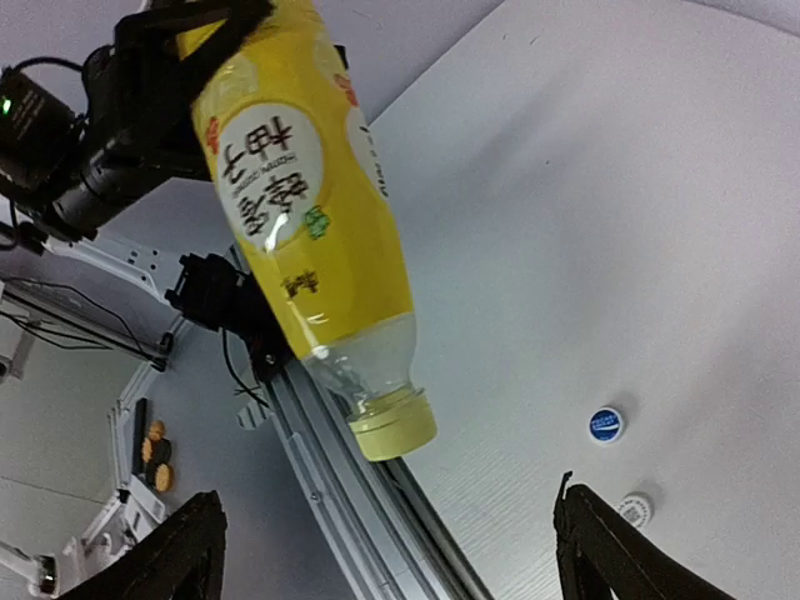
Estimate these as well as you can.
From the camera's viewpoint, does the yellow cap at (x=398, y=425) sit closer or farther than the blue cap at (x=606, y=424)?
=> Closer.
Which side of the image would the blue cap at (x=606, y=424) move toward on its way to the yellow bottle, the left or the right?
=> Left.
Determine whether the gripper, moving straight ahead, would miss the yellow cap at (x=398, y=425) by more than 3 centimeters. Is it so?
=> No.
To land on the yellow bottle, should the yellow cap at (x=398, y=425) move up or down on screen?
=> Up.
